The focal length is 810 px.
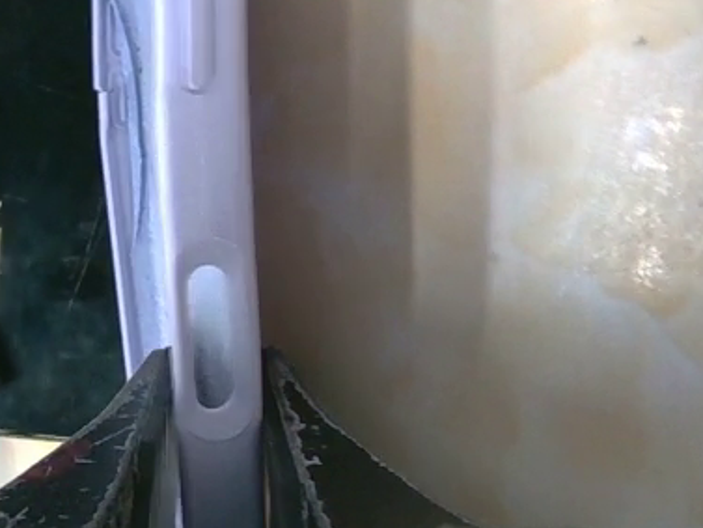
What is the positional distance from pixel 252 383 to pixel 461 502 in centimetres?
3.5

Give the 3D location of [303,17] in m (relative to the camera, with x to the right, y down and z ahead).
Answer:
(-0.008, -0.040, 0.129)

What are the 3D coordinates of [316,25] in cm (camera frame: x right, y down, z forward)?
(-0.6, -3.8, 12.7)

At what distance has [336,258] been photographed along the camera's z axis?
0.432 ft

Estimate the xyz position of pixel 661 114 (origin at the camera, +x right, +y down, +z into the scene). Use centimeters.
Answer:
(3.2, -1.6, 9.0)

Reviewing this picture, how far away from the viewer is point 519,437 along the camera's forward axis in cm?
11.0

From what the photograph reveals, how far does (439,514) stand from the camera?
0.271ft

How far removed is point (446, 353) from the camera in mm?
118

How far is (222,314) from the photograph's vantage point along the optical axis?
113mm

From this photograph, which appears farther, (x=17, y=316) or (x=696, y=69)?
(x=17, y=316)

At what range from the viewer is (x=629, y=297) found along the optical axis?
0.10 m

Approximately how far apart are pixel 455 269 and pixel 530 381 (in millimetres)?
18

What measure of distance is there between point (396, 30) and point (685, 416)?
2.43 inches

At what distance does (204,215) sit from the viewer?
11.0 cm

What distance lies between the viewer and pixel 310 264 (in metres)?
0.14

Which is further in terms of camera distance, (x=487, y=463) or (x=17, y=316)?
(x=17, y=316)

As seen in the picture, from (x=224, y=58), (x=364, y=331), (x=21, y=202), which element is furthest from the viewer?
(x=21, y=202)

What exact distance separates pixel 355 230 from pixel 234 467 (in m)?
0.04

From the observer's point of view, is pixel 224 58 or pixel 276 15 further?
pixel 276 15

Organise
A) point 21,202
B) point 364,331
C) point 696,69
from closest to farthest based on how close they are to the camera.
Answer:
1. point 696,69
2. point 364,331
3. point 21,202

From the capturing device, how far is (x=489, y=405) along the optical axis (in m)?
0.11

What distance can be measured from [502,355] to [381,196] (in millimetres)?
30

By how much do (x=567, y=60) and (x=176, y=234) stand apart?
54 millimetres
